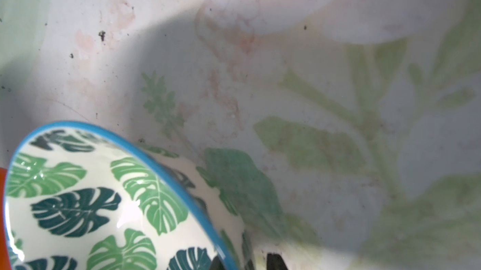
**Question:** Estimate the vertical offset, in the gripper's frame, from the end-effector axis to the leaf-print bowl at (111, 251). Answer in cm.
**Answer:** 2.5 centimeters down

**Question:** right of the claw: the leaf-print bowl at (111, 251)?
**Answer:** No

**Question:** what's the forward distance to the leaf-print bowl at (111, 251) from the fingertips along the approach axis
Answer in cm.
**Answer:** Approximately 2.5 centimeters

